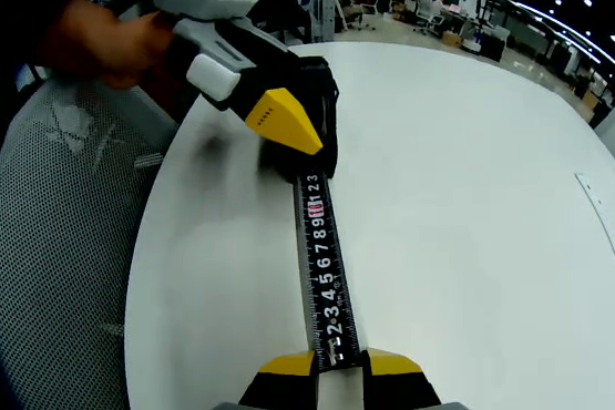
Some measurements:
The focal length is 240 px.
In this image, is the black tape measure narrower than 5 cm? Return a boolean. true
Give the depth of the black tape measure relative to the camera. around 13.0 cm
